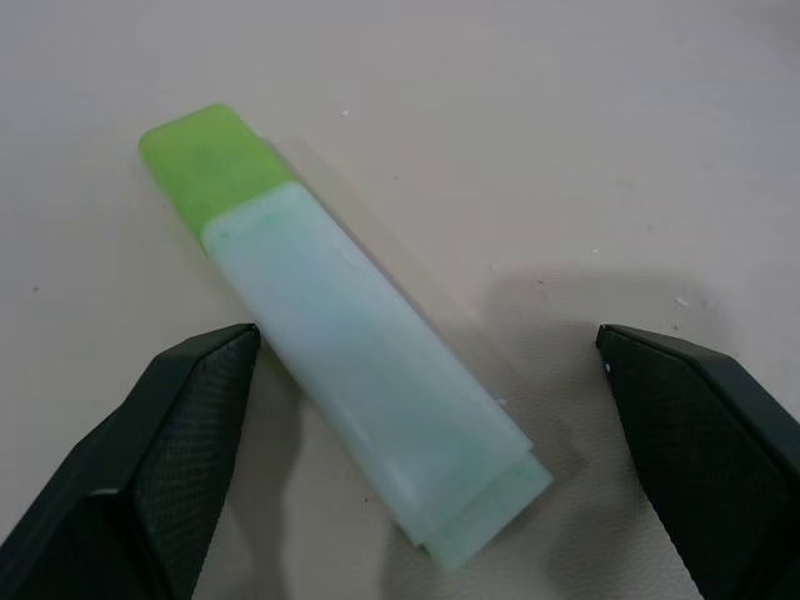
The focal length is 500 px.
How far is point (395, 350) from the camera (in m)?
0.089
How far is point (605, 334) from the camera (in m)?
0.095
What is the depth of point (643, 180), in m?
0.123
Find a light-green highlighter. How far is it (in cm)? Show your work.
Position in the image: (361, 363)
Edges: (284, 363), (390, 284)
Size in the image = √((390 − 284)² + (363 − 284)²) = 132 px
True size ≈ 2.5 cm
Distance from the camera = focal length × true size ÷ size in the image = 500 × 2.5 ÷ 132 = 9.5 cm
